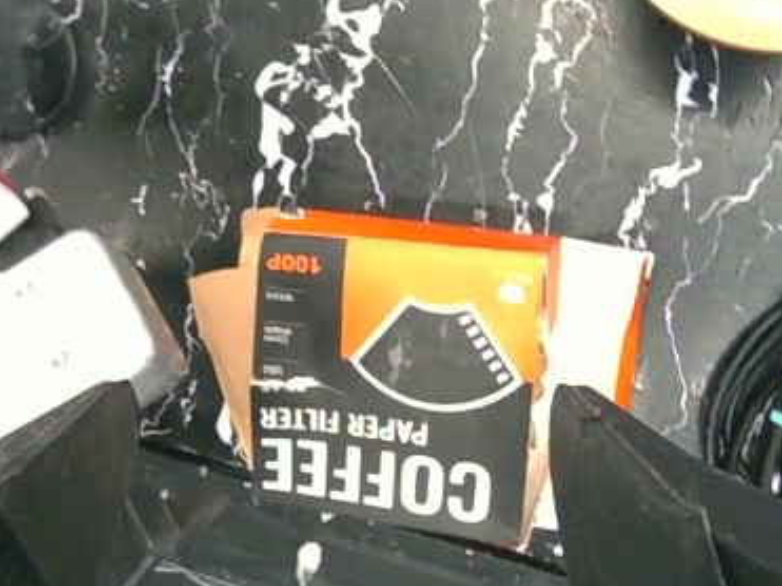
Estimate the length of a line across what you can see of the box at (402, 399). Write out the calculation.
Actual size ≈ 13.9 cm
Opposite edges: (385, 522), (428, 224)
Apparent size = √((428 − 385)² + (522 − 224)²) = 301 px
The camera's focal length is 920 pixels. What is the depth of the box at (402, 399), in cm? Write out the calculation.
Depth = focal length × actual size ÷ apparent size = 920 × 13.9 ÷ 301 = 42.5 cm
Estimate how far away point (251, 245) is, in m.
0.446
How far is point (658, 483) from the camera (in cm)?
9.7
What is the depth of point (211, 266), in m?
0.486
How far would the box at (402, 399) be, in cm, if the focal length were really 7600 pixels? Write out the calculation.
Depth = focal length × actual size ÷ apparent size = 7600 × 13.9 ÷ 301 = 351.0 cm
